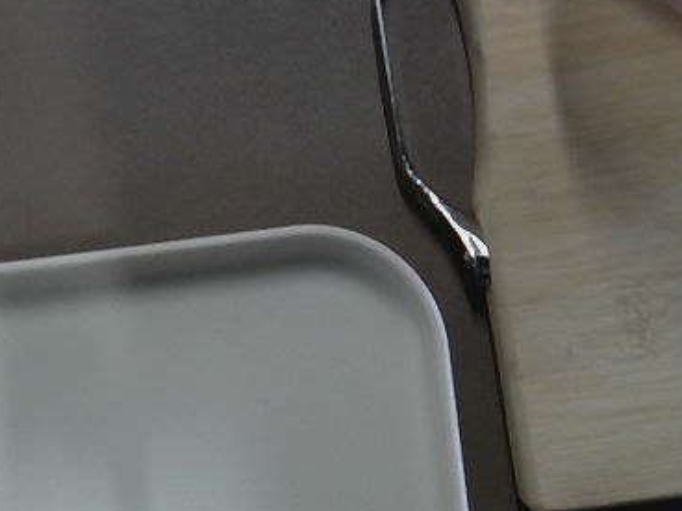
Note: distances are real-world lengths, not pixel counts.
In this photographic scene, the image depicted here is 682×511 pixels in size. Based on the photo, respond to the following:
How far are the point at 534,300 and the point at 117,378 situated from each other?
0.111 metres

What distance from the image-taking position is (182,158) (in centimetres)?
23.4

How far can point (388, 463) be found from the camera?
0.226 metres

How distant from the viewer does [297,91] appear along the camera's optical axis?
0.775ft

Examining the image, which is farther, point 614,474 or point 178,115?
point 178,115

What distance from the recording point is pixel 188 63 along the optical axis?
237 mm

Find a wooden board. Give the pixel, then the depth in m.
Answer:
[658, 239], 0.216 m

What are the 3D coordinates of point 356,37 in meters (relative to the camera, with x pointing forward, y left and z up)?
(0.237, -0.004, 0.059)

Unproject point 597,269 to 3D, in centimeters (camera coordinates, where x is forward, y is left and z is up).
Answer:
(21.5, -6.3, -0.4)

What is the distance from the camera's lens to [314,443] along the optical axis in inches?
8.90

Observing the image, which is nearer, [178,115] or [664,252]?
[664,252]

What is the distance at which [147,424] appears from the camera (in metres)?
0.227

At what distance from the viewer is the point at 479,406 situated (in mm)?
228

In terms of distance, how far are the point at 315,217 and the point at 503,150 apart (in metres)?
0.052

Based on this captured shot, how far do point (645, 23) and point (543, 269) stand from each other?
64 millimetres

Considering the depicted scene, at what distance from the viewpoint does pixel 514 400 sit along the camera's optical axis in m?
0.214

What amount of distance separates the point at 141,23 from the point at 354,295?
0.095 m
